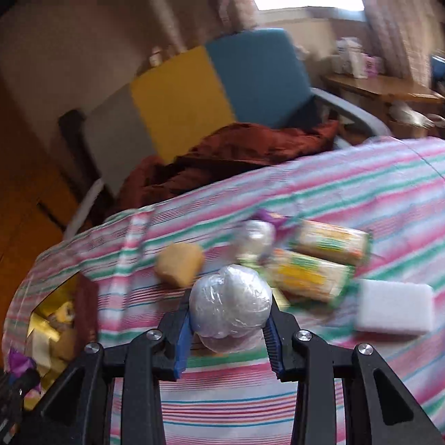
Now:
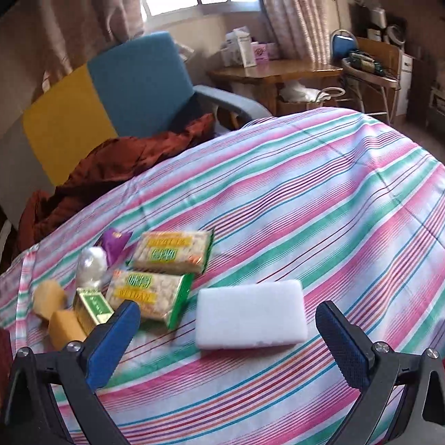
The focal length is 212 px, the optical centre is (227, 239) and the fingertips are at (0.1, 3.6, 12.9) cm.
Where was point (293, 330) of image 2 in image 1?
[425, 322]
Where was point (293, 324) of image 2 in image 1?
[426, 318]
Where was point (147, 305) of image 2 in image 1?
[313, 285]
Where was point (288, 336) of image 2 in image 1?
[422, 328]
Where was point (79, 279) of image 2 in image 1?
[238, 249]
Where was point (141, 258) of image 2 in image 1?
[306, 242]
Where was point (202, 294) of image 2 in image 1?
[366, 284]
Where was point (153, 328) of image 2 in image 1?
[313, 307]
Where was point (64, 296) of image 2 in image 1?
[202, 262]
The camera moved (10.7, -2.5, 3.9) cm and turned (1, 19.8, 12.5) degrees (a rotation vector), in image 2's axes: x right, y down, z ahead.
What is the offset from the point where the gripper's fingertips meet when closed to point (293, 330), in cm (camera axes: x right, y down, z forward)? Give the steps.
In image 1: (425, 322)
Lens distortion: too large to triangulate
Estimated depth ≈ 15.4 cm
Right of the camera ≈ 5.3 cm
Down from the camera ≈ 7.3 cm
From the fingertips = (right, down, depth) - fingertips = (5.3, 7.3, 15.4) - (0.1, 3.6, 12.9) = (5.2, 3.7, 2.5) cm
Between the fingers? no
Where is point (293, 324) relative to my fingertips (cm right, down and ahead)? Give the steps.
In image 1: (426, 318)
Lens distortion: too large to triangulate
Estimated depth ≈ 15.6 cm
Right of the camera ≈ 5.4 cm
Down from the camera ≈ 6.9 cm
From the fingertips = (right, down, depth) - fingertips = (5.4, 6.9, 15.6) - (0.1, 3.6, 12.9) = (5.3, 3.3, 2.7) cm
Between the fingers? no
